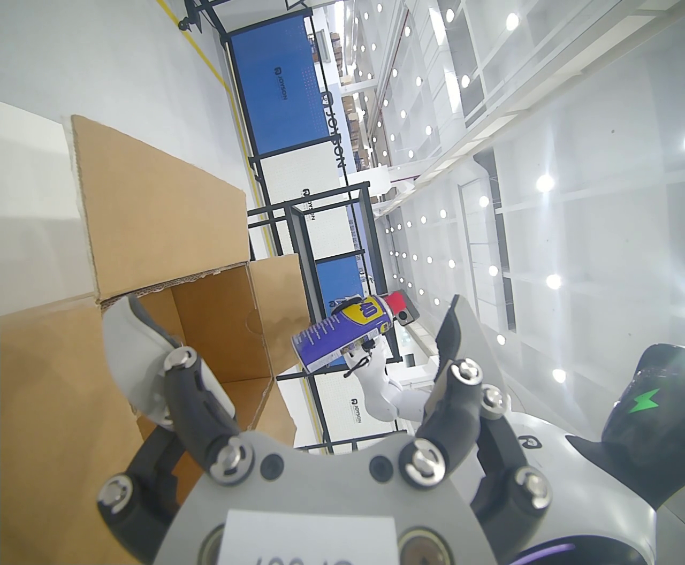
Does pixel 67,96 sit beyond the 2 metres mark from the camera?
no
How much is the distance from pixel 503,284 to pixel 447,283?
1.42 metres
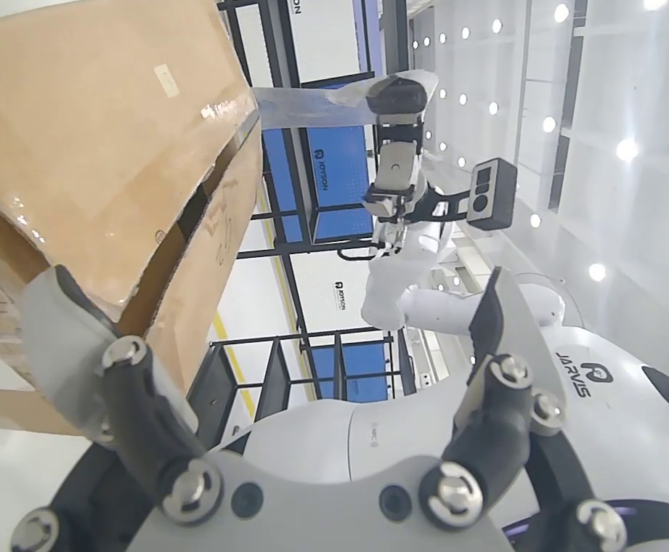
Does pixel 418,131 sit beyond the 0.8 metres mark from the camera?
no
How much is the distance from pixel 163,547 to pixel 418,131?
0.37 metres
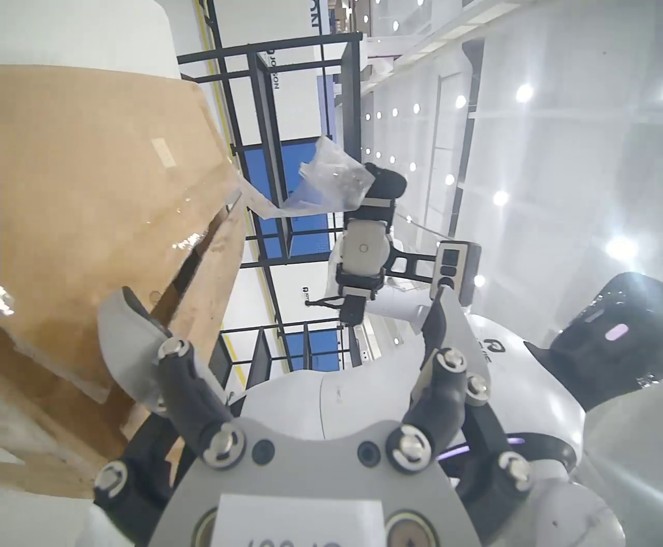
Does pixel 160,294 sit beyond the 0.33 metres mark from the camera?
no
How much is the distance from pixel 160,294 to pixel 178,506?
0.13 metres
